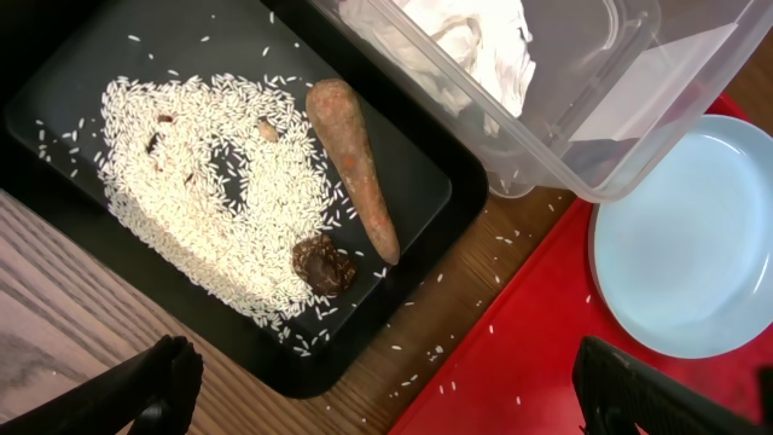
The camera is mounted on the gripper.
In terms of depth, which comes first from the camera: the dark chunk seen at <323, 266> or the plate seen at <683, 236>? That would be the dark chunk.
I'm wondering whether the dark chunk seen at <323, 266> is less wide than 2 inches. Yes.
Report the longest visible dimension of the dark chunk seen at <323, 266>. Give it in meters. Approximately 0.042 meters.
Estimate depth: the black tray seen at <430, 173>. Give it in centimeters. The camera is 27.7 centimeters from the black tray seen at <430, 173>.
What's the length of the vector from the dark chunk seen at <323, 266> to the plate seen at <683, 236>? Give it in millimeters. approx 284 millimeters
